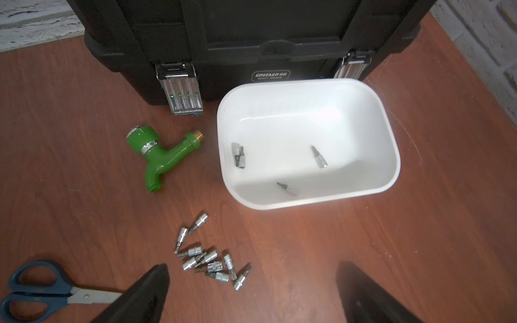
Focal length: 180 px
[request] For the slowest grab of the green plastic tap, should the gripper parked at the left or right edge of the picture be used?
[reply] right
[request] Suppose the arm on whichever side of the frame is closer handles the green plastic tap. Is that the right-side arm?
[reply] no
